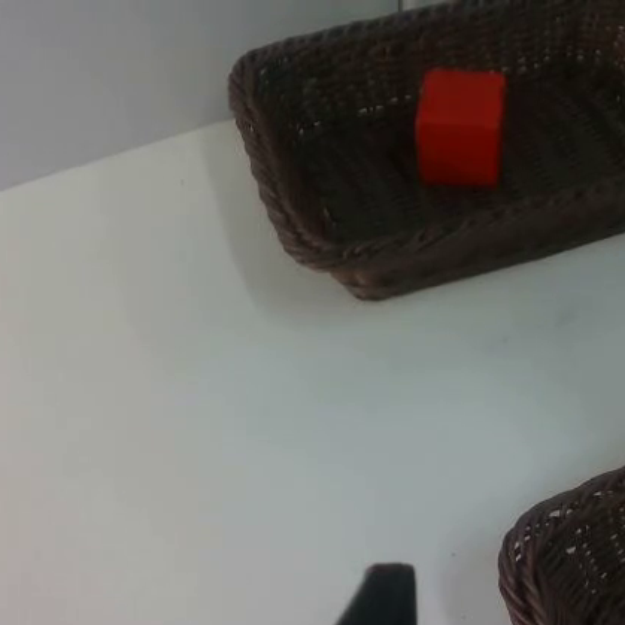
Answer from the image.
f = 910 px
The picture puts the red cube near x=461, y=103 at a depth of 54.8 cm.
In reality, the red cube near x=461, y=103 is 5.0 cm wide.
